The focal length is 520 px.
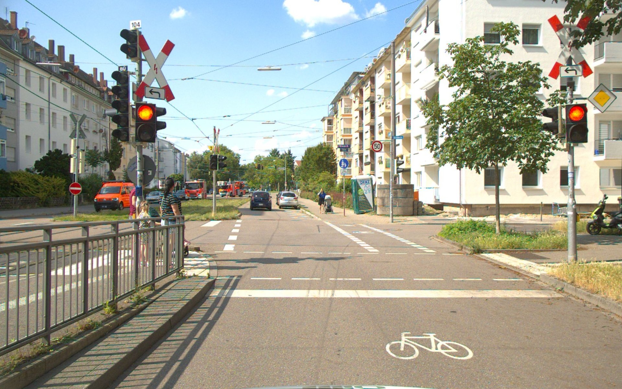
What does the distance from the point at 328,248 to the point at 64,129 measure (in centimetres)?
5903

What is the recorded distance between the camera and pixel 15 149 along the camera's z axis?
168 ft

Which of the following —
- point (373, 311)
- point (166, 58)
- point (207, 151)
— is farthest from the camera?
point (207, 151)

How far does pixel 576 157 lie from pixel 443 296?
2886 centimetres

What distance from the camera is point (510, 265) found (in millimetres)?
10444

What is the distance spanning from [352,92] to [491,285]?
2596 inches

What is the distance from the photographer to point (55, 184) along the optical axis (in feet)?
148

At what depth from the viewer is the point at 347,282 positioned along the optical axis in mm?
8556

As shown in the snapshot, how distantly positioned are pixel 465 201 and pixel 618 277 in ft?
82.0

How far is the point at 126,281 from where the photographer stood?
607 centimetres

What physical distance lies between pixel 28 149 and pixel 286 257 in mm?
51623

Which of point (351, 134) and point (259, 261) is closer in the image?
point (259, 261)

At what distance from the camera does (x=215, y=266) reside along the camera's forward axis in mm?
10192

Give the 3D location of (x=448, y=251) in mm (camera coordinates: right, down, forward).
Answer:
(3352, 1452, 13227)

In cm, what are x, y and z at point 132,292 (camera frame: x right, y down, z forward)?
(-218, 113, 619)

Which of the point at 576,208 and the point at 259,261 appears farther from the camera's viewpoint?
the point at 576,208

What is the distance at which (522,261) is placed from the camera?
11.1 meters

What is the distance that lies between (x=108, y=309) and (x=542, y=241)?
36.7 ft

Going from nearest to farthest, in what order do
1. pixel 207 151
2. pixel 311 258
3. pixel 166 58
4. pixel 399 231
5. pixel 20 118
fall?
pixel 166 58
pixel 311 258
pixel 399 231
pixel 207 151
pixel 20 118

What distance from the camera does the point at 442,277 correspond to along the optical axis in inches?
353

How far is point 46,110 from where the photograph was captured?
189ft

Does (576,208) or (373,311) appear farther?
(576,208)

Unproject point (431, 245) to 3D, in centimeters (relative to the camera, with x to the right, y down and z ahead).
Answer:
(328, 146, 1483)
